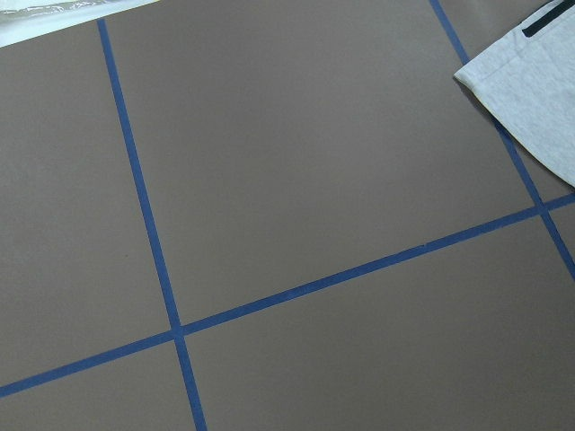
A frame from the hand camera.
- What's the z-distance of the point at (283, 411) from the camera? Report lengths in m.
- 0.404 m.
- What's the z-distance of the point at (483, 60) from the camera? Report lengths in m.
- 0.490 m.
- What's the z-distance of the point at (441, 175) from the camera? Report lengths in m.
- 0.461 m.
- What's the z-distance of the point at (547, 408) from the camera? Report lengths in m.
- 0.399 m.
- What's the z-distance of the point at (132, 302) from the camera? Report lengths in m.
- 0.433 m.
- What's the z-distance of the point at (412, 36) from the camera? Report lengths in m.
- 0.506 m.
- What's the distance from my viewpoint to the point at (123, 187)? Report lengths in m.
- 0.464 m.
